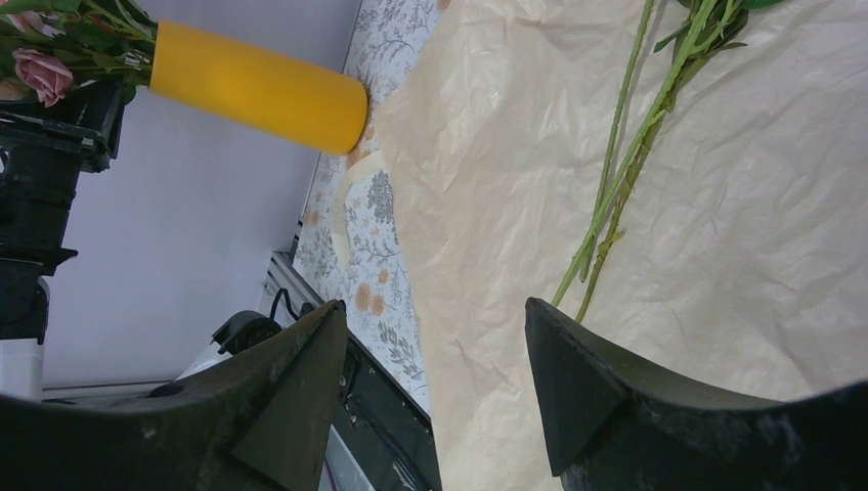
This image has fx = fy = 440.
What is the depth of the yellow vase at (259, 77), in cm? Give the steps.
True size ≈ 10.3 cm
Edges: (244, 124), (269, 50)
Size in the image = √((269 − 244)² + (124 − 50)²) = 78 px
Distance = focal length × true size / size in the image = 440 × 10.3 / 78 = 58.1 cm
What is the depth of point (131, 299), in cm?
78.0
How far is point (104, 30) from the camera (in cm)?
47.7
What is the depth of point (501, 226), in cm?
43.1
